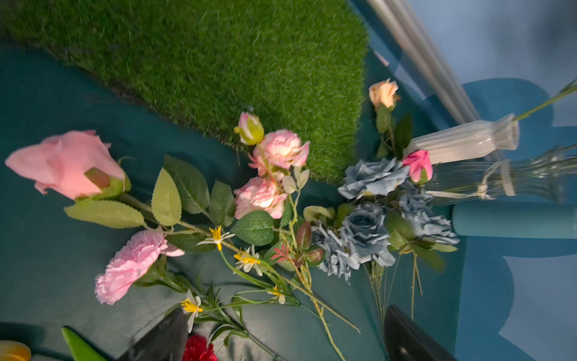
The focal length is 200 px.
Input: How far in front of the end effector tip, along its axis, is the pink rosebud at (x=417, y=161)? (Unit: cm) A rough figure will do.
Output: 26 centimetres.
Input: Left or right of the claw is the white vase?
Output: Right.
Input: How far ahead of the fingertips is the white vase, measured along the gripper's pointing direction? (Unit: cm) A rough figure will do.
Output: 27 centimetres.
Input: How far is the frilly pale pink carnation at (x=133, y=260) from the end of the gripper fingers? (Unit: cm) A rough figure will do.
Output: 15 centimetres.
Input: What's the sideways correction so the jaws line up with the pink rosebud at (x=417, y=161)? (Unit: cm) A rough figure will do.
Output: Right 22 centimetres.
